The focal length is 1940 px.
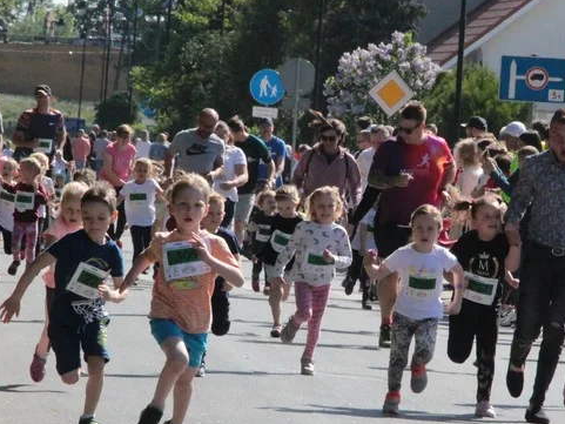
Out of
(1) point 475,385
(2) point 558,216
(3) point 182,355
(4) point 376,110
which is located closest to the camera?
(3) point 182,355

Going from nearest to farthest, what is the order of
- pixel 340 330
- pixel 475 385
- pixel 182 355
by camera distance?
pixel 182 355, pixel 475 385, pixel 340 330

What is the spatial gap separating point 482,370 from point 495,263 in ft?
2.24

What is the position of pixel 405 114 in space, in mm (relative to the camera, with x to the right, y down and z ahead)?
(959, -758, 15065)

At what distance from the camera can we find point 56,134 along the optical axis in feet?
77.0

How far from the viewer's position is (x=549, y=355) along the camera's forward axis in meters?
11.9

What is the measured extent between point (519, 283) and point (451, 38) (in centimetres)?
5693

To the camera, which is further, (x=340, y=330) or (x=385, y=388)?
(x=340, y=330)

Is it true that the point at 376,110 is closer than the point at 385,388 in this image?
No

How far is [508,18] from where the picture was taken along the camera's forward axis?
6110 cm

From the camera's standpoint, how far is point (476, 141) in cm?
1922

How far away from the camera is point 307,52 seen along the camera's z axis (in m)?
75.2

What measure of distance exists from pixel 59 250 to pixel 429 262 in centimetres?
269

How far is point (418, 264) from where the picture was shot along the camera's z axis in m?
12.0

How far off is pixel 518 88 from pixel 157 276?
19.0m

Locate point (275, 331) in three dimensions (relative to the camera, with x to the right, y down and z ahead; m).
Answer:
(-0.06, 1.04, 16.77)

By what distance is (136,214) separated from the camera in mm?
20499

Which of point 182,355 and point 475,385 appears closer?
point 182,355

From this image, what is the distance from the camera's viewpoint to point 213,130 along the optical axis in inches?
832

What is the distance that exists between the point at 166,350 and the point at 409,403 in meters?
3.76

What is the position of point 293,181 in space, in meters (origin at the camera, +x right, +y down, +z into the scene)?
(0.11, -0.30, 19.34)

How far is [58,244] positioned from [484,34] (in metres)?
51.3

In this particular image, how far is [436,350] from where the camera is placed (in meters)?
17.1
